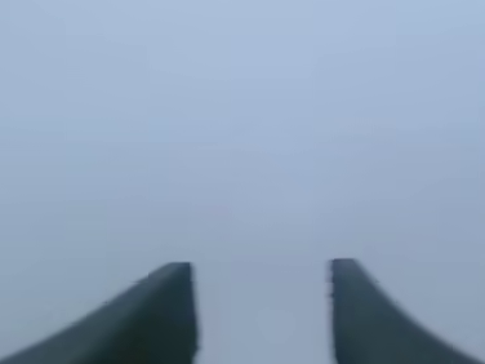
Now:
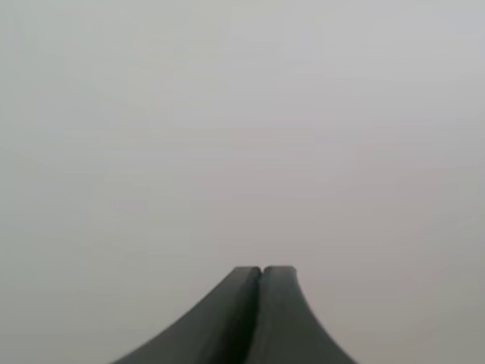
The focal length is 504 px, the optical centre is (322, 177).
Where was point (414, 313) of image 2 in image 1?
out of view
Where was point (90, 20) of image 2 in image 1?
out of view
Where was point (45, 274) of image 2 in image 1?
[9, 282]
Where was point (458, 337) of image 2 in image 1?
out of view
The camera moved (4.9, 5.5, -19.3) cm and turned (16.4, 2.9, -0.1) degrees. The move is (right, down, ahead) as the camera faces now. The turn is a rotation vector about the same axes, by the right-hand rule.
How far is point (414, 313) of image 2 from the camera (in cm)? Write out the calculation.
In image 1: out of view, so can't triangulate
Depth by eye ~ 44.4 cm
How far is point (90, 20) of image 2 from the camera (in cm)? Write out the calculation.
In image 1: out of view, so can't triangulate
Depth by eye ~ 46.3 cm
